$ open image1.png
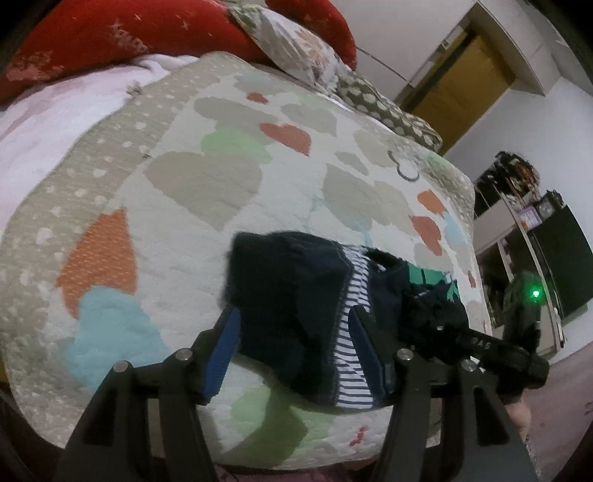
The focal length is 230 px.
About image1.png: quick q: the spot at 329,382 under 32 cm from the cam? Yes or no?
yes
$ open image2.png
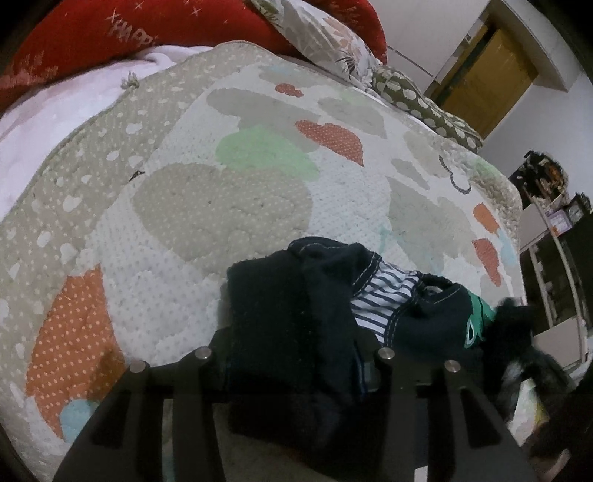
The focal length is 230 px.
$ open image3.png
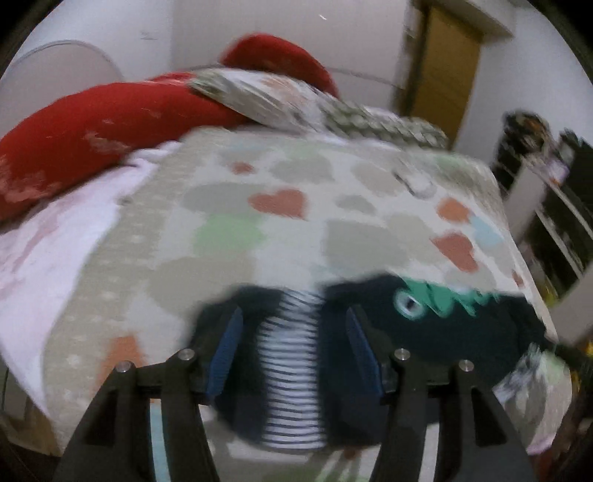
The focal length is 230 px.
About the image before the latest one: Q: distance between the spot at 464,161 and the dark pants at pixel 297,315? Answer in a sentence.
The distance from the spot at 464,161 to the dark pants at pixel 297,315 is 58.9 cm.
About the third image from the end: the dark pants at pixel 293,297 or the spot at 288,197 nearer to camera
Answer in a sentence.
Of the two, the dark pants at pixel 293,297 and the spot at 288,197, the one nearest the camera is the dark pants at pixel 293,297.
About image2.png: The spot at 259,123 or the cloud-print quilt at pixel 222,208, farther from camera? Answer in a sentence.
Ranking the spot at 259,123 and the cloud-print quilt at pixel 222,208 by depth, the farther comes out as the spot at 259,123.
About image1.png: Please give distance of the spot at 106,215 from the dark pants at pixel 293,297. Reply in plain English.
Straight-line distance, the spot at 106,215 to the dark pants at pixel 293,297: 17.2 cm.
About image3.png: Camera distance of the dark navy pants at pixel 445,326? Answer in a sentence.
The depth at the dark navy pants at pixel 445,326 is 19.4 cm.
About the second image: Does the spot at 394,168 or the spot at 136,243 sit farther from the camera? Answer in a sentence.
Given the spot at 394,168 and the spot at 136,243, the farther one from the lens is the spot at 394,168.
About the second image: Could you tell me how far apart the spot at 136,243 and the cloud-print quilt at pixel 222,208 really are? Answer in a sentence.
The estimated distance from the cloud-print quilt at pixel 222,208 to the spot at 136,243 is 6.1 cm.
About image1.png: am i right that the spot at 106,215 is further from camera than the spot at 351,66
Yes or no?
no
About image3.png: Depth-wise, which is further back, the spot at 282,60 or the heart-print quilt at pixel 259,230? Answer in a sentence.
Of the spot at 282,60 and the heart-print quilt at pixel 259,230, the one farther from the camera is the spot at 282,60.
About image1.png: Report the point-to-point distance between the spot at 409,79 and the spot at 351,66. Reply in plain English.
Straight-line distance, the spot at 409,79 to the spot at 351,66: 127.0 cm.
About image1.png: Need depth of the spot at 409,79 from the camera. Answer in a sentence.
Looking through the camera, the spot at 409,79 is about 143.6 cm away.
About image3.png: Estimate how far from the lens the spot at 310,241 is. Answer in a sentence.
The z-distance from the camera to the spot at 310,241 is 28.6 cm.
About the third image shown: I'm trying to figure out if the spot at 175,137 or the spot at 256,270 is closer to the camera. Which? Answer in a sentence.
In the comparison between the spot at 175,137 and the spot at 256,270, the closer to the camera is the spot at 256,270.
